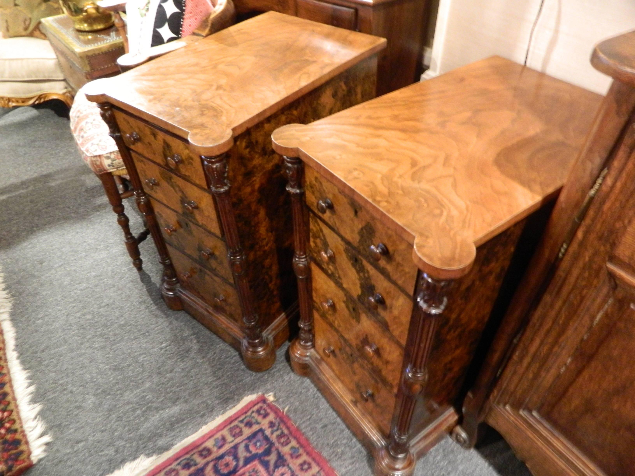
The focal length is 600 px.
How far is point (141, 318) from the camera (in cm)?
215.2
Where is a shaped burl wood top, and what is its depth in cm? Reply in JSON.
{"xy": [453, 155], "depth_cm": 132.5}
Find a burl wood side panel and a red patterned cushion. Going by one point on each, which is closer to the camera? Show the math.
Burl wood side panel: at (272, 192), depth ≈ 165.7 cm
Red patterned cushion: at (93, 136), depth ≈ 205.3 cm
Depths: 165.7 < 205.3
Closer to the camera: burl wood side panel
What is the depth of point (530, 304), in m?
1.348
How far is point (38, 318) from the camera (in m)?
2.179
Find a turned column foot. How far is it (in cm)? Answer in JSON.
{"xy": [258, 355], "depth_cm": 189.5}
